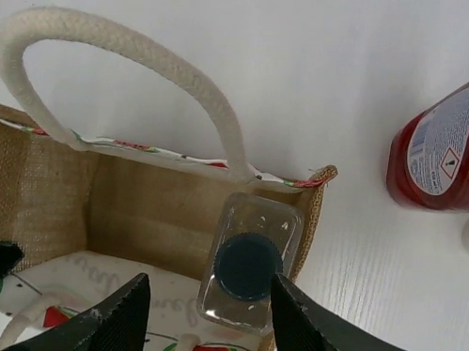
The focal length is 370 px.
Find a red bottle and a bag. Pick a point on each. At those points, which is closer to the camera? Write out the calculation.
Red bottle: pixel (455, 155), depth ≈ 23.5 cm
Bag: pixel (110, 210), depth ≈ 37.3 cm
Comparison: 23.5 < 37.3
Closer: red bottle
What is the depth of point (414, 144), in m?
0.293
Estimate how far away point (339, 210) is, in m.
0.349
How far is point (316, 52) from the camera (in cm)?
35.0
